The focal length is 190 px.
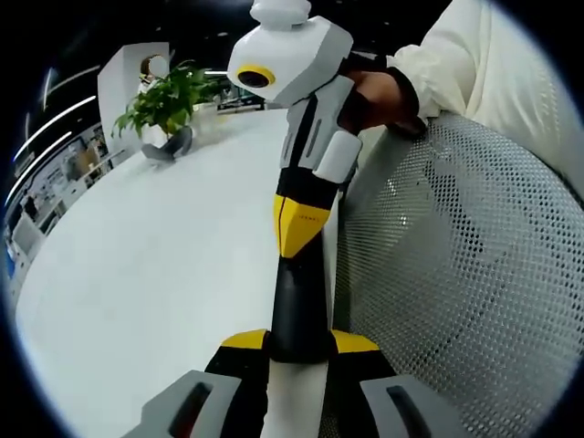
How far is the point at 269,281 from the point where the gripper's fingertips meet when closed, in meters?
0.043

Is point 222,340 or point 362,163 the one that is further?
point 362,163

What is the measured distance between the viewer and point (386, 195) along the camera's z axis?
17.6 cm

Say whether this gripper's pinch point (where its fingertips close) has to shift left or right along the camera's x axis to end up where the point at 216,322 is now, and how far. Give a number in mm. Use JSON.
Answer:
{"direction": "left", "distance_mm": 64}

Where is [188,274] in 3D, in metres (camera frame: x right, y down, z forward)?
(-0.110, 0.039, 0.162)

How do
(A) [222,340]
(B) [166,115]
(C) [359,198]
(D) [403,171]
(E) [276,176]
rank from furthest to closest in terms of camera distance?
1. (B) [166,115]
2. (E) [276,176]
3. (C) [359,198]
4. (D) [403,171]
5. (A) [222,340]

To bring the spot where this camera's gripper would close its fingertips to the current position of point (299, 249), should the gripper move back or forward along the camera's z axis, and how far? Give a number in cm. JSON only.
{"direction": "forward", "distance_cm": 2.0}

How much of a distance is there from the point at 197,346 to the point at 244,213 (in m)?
0.161

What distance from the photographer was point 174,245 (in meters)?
0.190

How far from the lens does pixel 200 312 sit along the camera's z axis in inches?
5.26

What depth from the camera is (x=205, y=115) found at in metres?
0.466

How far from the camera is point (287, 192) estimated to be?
131mm

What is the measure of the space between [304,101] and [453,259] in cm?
15.7

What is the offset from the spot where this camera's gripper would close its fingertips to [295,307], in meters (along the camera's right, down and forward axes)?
(-0.002, 0.000, 0.002)

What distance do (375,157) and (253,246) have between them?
171mm

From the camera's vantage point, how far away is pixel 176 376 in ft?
0.294

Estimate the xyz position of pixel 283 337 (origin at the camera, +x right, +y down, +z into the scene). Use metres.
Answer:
(-0.012, 0.067, 0.112)

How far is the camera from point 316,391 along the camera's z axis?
3.62 inches

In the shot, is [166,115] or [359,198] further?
[166,115]

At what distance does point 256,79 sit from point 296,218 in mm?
105

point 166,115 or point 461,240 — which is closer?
point 461,240

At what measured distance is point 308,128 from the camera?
0.421 feet

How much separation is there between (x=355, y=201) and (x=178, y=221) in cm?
23.2

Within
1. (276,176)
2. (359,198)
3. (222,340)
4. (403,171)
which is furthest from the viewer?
(276,176)

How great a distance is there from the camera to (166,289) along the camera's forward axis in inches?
5.79

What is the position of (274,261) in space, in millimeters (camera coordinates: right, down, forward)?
(-25, 25, 174)

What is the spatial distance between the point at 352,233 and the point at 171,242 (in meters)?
0.212
